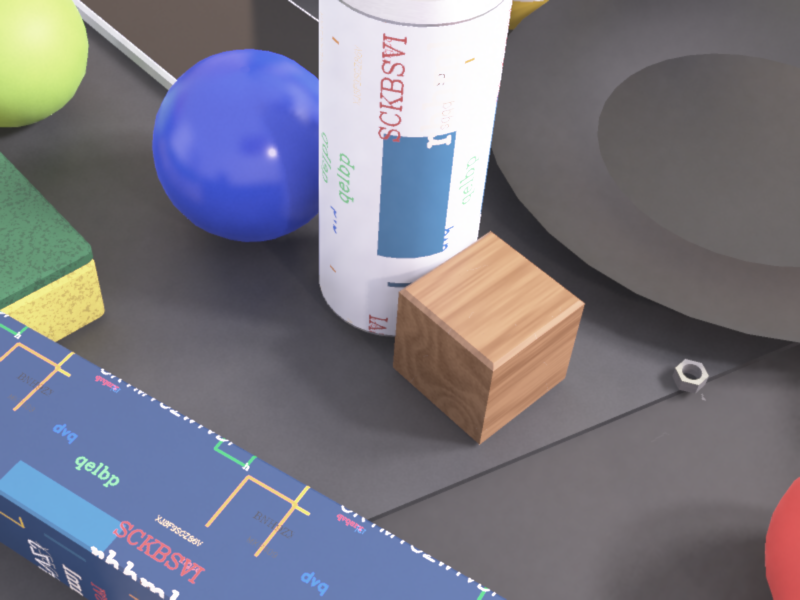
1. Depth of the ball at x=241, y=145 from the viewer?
around 37.0cm
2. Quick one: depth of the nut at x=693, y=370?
around 38.7cm
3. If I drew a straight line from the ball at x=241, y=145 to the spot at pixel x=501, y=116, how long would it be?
around 12.1cm
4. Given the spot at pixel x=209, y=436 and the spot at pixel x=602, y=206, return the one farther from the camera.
the spot at pixel x=602, y=206
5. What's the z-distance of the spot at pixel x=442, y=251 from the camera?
around 36.1cm
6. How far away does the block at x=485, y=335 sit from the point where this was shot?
around 34.2cm
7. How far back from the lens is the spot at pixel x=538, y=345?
around 34.8cm
